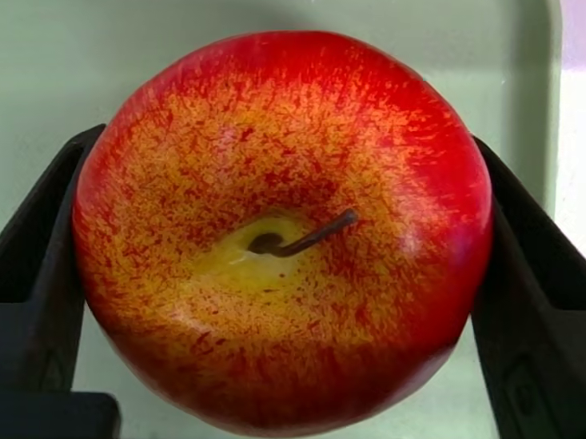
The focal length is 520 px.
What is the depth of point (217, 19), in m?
0.15
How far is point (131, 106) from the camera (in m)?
0.08
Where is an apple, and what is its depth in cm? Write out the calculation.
Position in the image: (284, 201)
Edges: (111, 342), (461, 121)
Size in the image = √((461 − 111)² + (342 − 121)²) = 414 px
Actual size ≈ 6.6 cm
Depth = focal length × actual size ÷ size in the image = 520 × 6.6 ÷ 414 = 8.3 cm
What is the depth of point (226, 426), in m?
0.08
